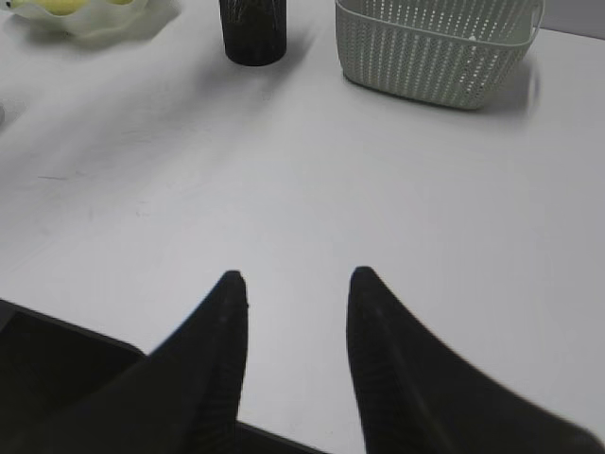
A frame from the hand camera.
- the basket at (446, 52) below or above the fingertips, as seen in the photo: above
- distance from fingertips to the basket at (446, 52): 394 millimeters
